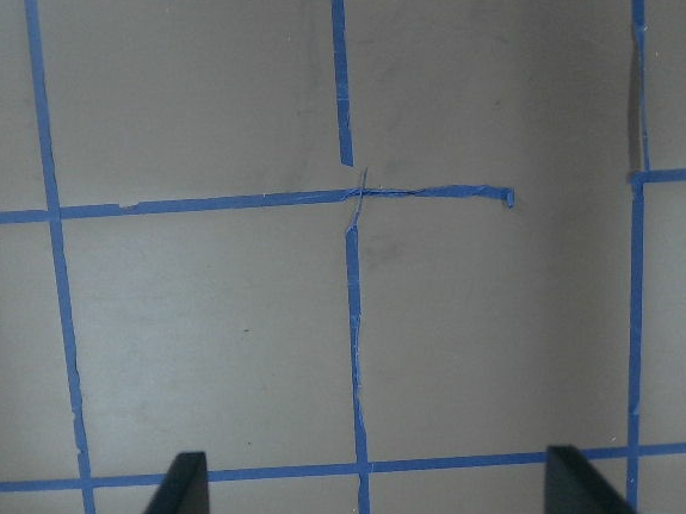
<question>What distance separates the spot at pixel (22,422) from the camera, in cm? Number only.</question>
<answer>47.2</answer>
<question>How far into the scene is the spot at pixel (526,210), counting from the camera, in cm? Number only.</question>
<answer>46.1</answer>
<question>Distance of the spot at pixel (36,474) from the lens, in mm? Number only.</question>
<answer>478</answer>
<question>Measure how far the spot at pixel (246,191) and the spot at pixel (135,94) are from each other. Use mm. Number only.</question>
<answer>117</answer>
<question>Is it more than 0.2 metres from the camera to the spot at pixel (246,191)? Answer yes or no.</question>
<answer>Yes</answer>
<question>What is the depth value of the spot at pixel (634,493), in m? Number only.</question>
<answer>0.492</answer>
